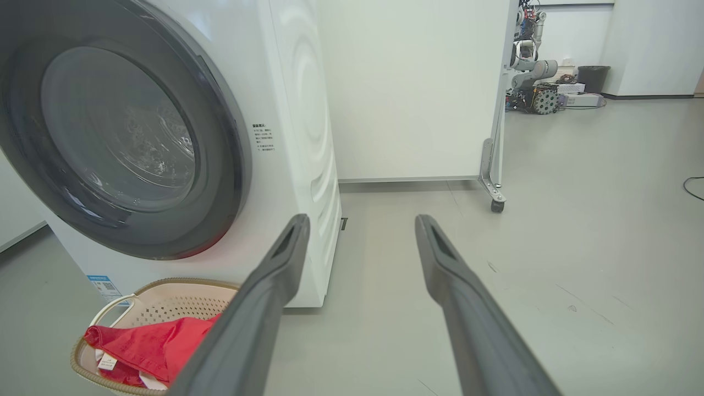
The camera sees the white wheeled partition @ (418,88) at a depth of 98.4 cm.
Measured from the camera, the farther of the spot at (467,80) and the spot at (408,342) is the spot at (467,80).
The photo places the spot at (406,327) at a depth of 63.6 cm.
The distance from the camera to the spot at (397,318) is 66.2 cm.
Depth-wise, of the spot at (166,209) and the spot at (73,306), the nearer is the spot at (166,209).
